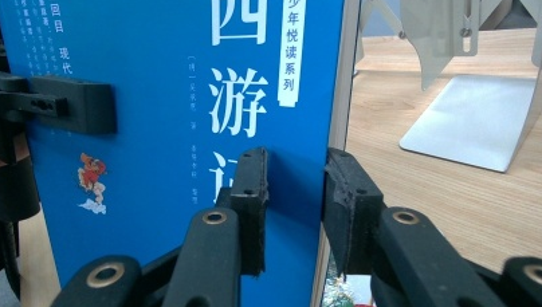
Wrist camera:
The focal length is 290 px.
> how far apart pixel (x=74, y=247) and pixel (x=278, y=81)
In centimeters, please. Answer in JSON.
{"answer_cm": 19.9}
> how far apart pixel (x=310, y=270) and pixel (x=58, y=241)
In centimeters, please. Answer in JSON.
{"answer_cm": 20.0}
> how far apart pixel (x=122, y=126) and pixel (x=282, y=118)
In centimeters, please. Answer in JSON.
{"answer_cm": 10.5}
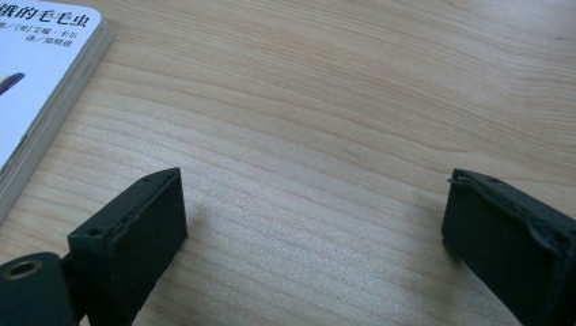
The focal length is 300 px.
> how far apart pixel (x=285, y=171) and pixel (x=166, y=40)
In centimeters, please. Answer in JSON.
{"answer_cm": 9.1}
> how far apart pixel (x=171, y=95) and pixel (x=136, y=185)
In centimeters, please. Answer in JSON.
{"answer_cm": 6.2}
> how far apart pixel (x=332, y=46) and pixel (x=91, y=75)
In centimeters, please. Answer in JSON.
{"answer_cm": 11.0}
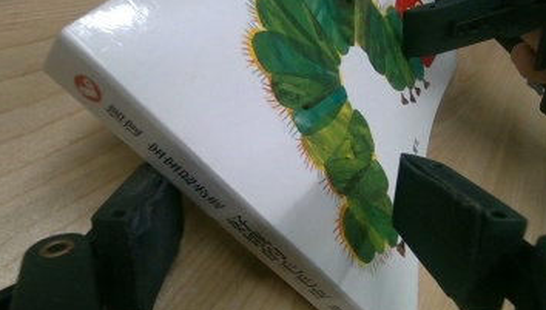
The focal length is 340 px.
> how far apart pixel (x=347, y=187) and pixel (x=454, y=42)
In centimeters, please. Answer in JSON.
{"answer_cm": 11.2}
> how far apart pixel (x=19, y=210) and pixel (x=304, y=76)
In centimeters, please. Answer in JSON.
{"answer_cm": 8.7}
> how far apart pixel (x=398, y=267) and pixel (x=162, y=182)
In centimeters, please. Answer in JSON.
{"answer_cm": 7.9}
